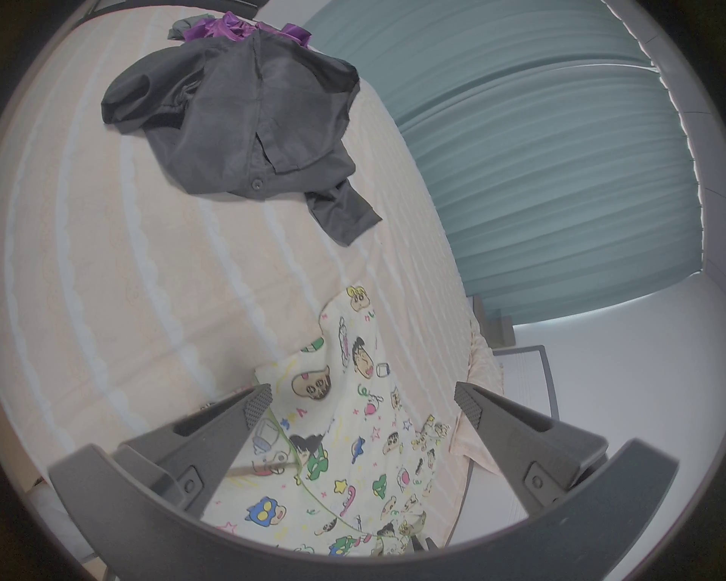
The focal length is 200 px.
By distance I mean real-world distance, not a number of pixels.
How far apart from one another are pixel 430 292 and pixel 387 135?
707 mm

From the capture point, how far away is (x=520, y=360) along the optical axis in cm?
103.6

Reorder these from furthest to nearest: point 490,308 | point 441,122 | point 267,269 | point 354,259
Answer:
1. point 490,308
2. point 441,122
3. point 354,259
4. point 267,269

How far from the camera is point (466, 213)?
47.75 inches

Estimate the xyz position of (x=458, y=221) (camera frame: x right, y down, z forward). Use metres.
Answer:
(0.680, -0.490, 1.264)

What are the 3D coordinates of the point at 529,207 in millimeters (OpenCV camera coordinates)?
(1095, -543, 975)

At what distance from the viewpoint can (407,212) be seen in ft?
2.020

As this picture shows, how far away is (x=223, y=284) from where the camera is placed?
17.1 cm

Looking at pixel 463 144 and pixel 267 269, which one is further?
pixel 463 144

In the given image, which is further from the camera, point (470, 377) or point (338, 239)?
point (470, 377)

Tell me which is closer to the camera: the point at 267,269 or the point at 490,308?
the point at 267,269

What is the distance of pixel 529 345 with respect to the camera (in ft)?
3.648

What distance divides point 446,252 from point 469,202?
1.757ft

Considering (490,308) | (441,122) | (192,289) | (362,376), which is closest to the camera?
(192,289)

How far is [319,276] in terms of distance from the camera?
27.3cm

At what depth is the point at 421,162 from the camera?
118.2cm

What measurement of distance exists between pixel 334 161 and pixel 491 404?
33.1cm

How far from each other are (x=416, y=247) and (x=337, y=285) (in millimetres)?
389

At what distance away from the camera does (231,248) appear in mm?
184

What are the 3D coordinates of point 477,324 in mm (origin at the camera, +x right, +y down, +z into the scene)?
(731, 213, 1126)

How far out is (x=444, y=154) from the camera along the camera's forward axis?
1.089 m

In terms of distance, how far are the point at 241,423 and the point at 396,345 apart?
1.148ft

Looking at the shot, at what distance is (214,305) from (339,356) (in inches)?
6.19
